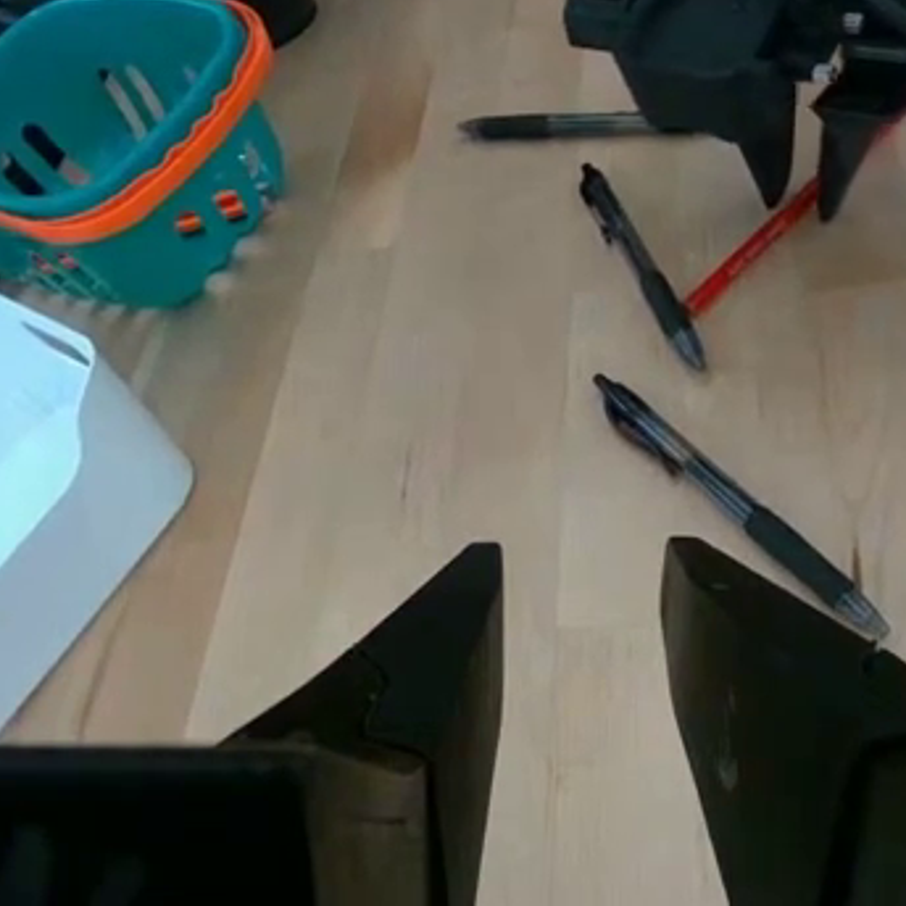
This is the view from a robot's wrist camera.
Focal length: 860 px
Does the TCP fall short of the black pen @ (599, 196) after 0.2 meters along its heading? -> Yes.
Should the hand be moved left or right to match up with the teal basket @ (159, 185)? Use a full sentence. -> In the photo, the teal basket @ (159, 185) is found to the left of the gripper.
To center the black pen @ (599, 196) on the gripper's axis, what sideways and vertical motion is required in m? Use a full sentence. -> To line the gripper up with the black pen @ (599, 196), it should move 0.041 meters to the right and 0.027 meters up.
Moving forward 0.6 meters along where it's aimed, does the hand stay short of the teal basket @ (159, 185)? -> No.
